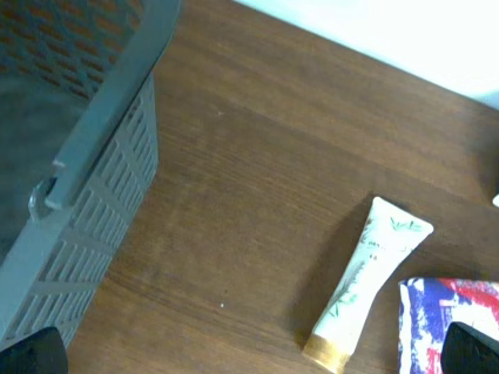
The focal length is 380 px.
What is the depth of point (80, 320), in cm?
42.1
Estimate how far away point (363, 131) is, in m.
0.513
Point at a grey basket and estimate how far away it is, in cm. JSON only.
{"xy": [19, 121], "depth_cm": 46.2}
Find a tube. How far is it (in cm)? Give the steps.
Pixel: (395, 230)
Opposite edges: (324, 366), (405, 211)
Size in the image = √((405 - 324)² + (366 - 211)²) = 175 px
Actual size ≈ 20.8 cm
Distance from the camera = focal length × actual size / size in the image = 380 × 20.8 / 175 = 45.2 cm
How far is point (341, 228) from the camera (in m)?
0.480
